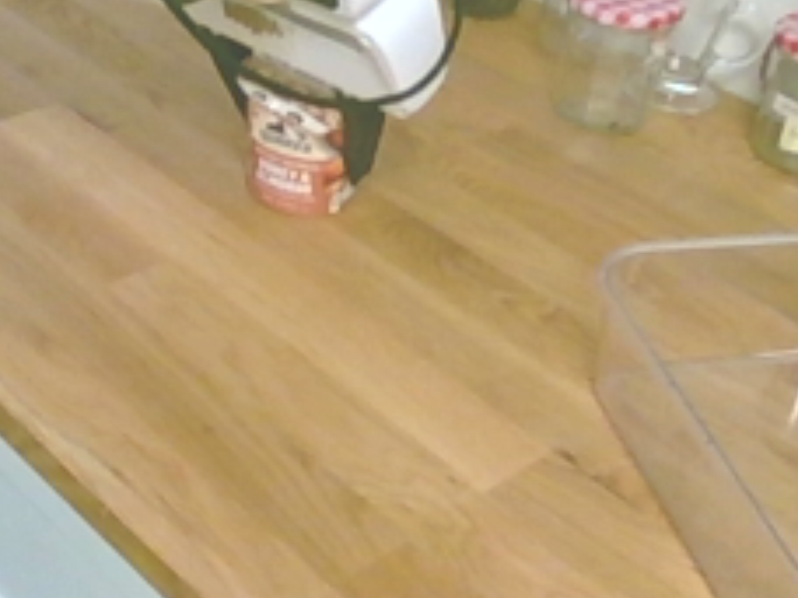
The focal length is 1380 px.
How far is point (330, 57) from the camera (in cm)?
73.5
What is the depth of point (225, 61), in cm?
82.5
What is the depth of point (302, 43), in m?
0.742
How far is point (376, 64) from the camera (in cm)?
71.1
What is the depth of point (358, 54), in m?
0.716
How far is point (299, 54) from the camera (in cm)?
75.2
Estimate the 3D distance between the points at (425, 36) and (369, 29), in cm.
3.8
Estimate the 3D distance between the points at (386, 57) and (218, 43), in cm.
15.9
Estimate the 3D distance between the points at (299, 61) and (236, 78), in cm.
8.6
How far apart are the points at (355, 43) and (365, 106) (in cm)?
5.6
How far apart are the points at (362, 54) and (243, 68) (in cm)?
13.8
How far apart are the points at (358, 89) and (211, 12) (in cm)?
10.4
